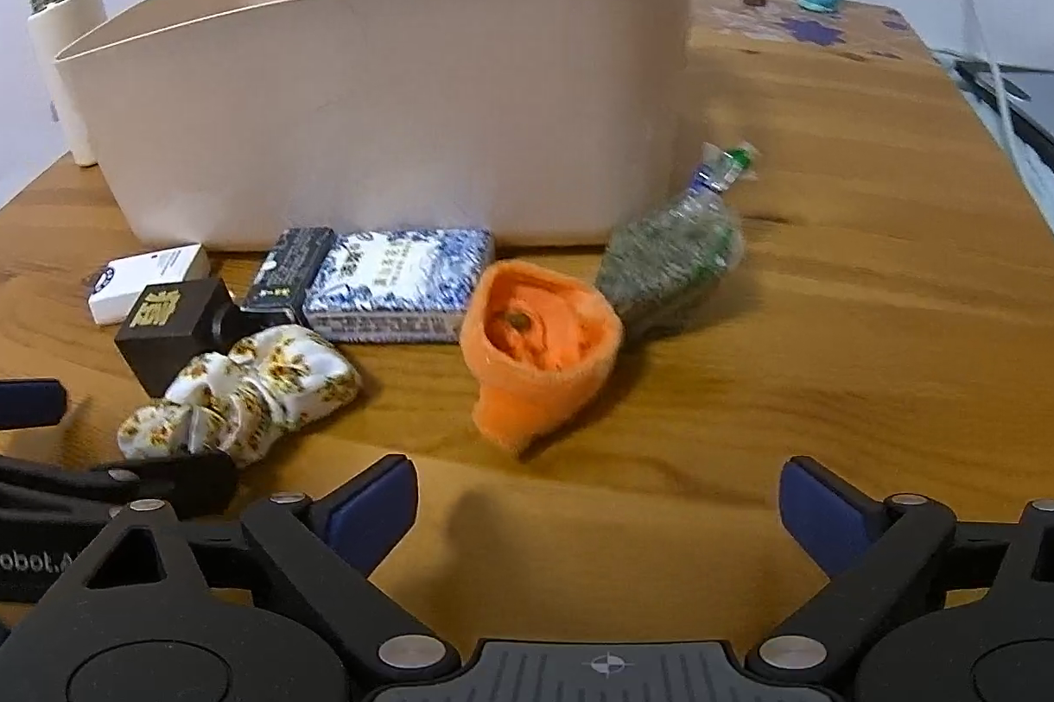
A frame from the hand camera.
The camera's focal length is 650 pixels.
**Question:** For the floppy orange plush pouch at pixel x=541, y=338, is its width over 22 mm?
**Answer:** Yes.

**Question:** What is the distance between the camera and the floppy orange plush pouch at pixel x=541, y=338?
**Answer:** 21 cm.

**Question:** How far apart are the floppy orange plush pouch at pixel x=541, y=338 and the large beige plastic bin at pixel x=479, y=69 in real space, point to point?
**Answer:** 9 cm.

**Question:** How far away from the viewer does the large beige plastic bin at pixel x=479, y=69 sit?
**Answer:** 20 cm.

